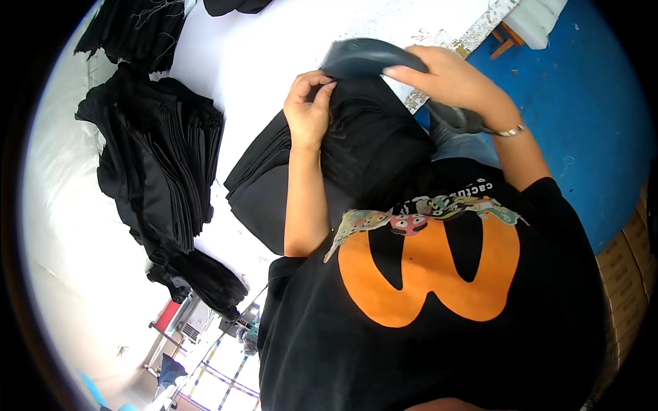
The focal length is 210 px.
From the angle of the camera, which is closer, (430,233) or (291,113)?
(430,233)

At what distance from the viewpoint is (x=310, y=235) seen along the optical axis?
0.330 metres

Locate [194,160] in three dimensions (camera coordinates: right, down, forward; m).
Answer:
(-0.388, -0.117, 0.432)

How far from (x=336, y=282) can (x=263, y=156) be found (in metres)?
0.336

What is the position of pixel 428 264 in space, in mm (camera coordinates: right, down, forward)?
(61, 42, 141)

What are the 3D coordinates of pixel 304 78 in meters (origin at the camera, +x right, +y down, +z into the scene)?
(-0.058, -0.185, 0.262)

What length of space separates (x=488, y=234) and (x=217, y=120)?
56.2 cm

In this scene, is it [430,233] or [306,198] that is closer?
[430,233]

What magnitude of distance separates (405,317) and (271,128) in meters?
0.394

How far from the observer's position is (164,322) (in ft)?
7.923

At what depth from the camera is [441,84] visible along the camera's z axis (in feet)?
0.617

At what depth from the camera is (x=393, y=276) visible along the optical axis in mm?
152

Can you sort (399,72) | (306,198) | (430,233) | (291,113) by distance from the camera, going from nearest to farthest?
1. (430,233)
2. (399,72)
3. (291,113)
4. (306,198)

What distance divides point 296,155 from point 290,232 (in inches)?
4.97

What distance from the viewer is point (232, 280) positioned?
1058mm

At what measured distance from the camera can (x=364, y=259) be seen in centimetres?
16.6

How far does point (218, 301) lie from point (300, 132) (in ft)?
3.794

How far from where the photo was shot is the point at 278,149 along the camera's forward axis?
39.1 cm

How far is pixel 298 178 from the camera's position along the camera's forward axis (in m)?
0.326

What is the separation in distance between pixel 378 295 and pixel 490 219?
10.7 cm

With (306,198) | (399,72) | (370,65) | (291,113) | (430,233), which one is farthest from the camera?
(306,198)

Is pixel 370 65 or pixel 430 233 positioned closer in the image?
pixel 430 233

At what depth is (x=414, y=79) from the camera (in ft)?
0.661
